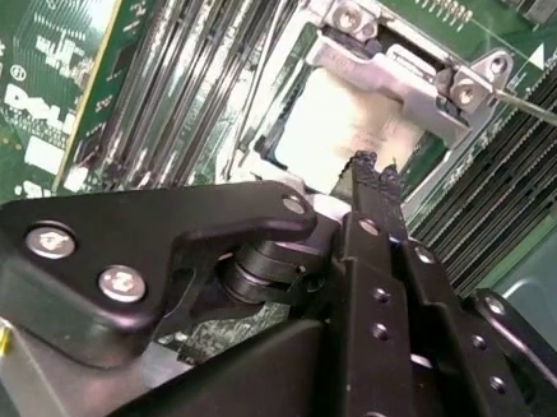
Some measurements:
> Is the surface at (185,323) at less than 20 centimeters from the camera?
Yes
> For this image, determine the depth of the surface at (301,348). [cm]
~8.0 centimeters
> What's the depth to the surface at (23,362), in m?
~0.071 meters
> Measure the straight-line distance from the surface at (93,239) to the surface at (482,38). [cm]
~13.7 centimeters
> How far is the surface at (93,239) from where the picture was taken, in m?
~0.078 meters
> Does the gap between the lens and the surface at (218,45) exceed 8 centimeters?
Yes
